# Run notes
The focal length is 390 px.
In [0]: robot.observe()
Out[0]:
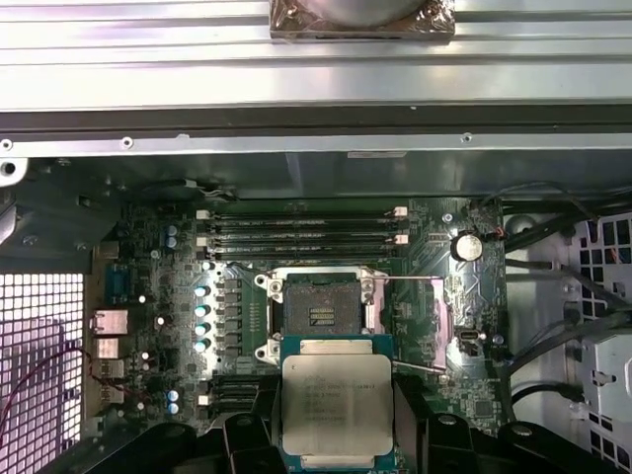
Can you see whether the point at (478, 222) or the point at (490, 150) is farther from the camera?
The point at (478, 222).

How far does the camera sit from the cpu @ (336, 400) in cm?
15.2 centimetres.

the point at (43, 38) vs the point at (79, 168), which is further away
The point at (43, 38).

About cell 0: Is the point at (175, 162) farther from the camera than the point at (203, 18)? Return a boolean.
False

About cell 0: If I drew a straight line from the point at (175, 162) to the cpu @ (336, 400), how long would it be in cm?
15.4 centimetres.

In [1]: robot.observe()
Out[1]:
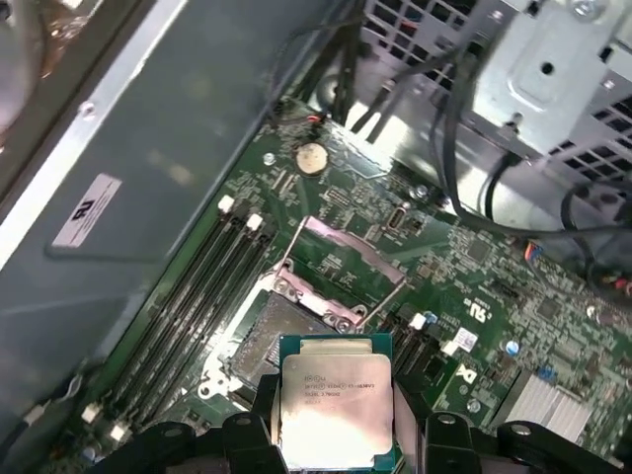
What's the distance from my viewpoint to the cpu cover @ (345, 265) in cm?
25.2 centimetres.

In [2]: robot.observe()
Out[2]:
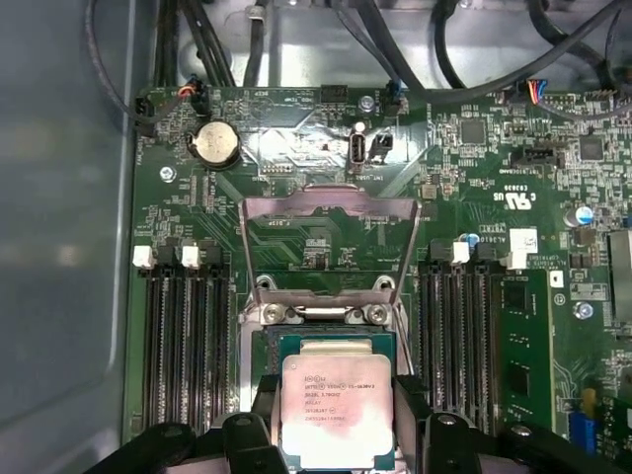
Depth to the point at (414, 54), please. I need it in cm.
20.7 centimetres.

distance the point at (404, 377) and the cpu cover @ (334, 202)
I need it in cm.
7.2 centimetres.

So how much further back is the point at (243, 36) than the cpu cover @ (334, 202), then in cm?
8.2 centimetres.

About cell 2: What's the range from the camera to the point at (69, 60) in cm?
13.9 centimetres.

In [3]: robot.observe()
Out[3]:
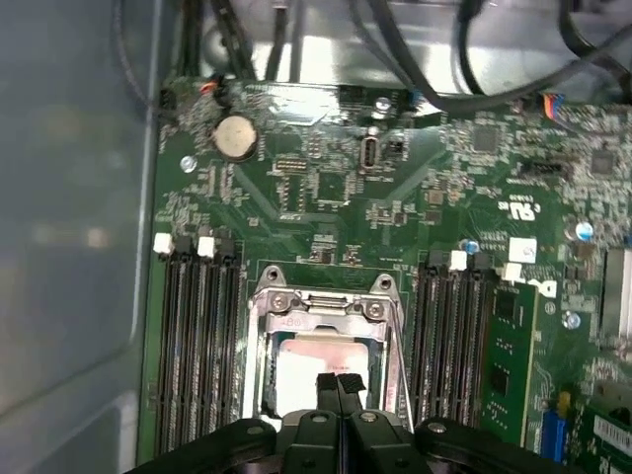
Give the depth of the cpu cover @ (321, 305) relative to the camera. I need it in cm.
18.9 centimetres.

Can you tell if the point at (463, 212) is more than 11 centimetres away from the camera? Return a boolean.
True

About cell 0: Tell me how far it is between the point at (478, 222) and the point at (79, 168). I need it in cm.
27.3 centimetres.

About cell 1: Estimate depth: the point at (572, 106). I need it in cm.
17.6 centimetres.

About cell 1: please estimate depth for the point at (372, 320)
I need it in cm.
25.0 centimetres.

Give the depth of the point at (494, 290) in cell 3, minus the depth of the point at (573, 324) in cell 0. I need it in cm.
-12.9 centimetres.

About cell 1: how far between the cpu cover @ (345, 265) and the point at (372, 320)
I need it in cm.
3.9 centimetres.

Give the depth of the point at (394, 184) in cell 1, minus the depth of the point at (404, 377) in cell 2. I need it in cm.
10.8 centimetres.

